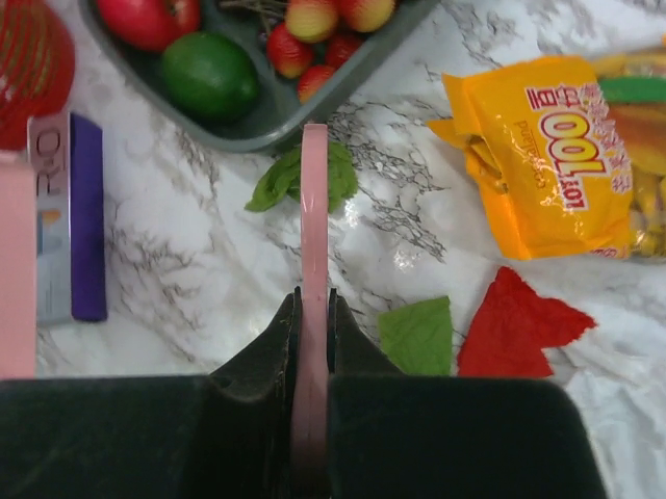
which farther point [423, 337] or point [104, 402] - Point [423, 337]
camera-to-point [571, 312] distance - 27 cm
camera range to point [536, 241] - 24 cm
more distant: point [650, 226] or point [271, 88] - Point [271, 88]
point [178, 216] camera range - 37 cm
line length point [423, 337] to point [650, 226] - 16 cm
